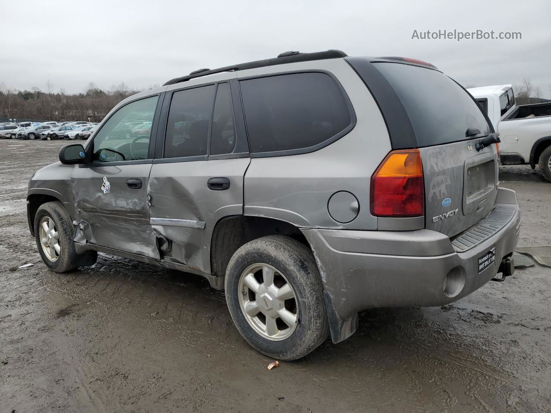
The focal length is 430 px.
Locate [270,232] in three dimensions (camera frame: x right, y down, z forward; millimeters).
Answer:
(-38, 186, 3057)

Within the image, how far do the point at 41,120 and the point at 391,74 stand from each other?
87086 mm

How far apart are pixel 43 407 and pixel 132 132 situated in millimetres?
2208

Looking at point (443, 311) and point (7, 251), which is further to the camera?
point (7, 251)

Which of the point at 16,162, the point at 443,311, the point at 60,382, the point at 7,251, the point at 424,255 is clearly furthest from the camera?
the point at 16,162

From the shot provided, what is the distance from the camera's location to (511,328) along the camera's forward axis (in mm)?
3154

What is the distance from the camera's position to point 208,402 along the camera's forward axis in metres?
2.47

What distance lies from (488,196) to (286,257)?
1.55 meters

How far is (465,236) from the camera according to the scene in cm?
266

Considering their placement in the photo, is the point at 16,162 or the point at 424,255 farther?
the point at 16,162

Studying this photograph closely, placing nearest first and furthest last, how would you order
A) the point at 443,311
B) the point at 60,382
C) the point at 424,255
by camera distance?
1. the point at 424,255
2. the point at 60,382
3. the point at 443,311

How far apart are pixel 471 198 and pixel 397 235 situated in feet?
2.68

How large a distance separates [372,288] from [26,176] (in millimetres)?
14498

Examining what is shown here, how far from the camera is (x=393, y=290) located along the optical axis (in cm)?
231

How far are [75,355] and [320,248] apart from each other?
1.91 meters

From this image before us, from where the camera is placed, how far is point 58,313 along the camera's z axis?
3.71 metres

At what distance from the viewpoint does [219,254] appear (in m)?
3.15

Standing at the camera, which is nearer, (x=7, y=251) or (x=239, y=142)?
(x=239, y=142)

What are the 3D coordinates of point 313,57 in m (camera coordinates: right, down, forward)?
(0.24, -0.93, 2.72)

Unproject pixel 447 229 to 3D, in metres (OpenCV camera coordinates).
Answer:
(0.98, 0.13, 2.49)

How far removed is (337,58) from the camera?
2.62 m

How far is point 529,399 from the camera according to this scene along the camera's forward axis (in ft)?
7.73

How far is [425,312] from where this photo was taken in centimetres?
347
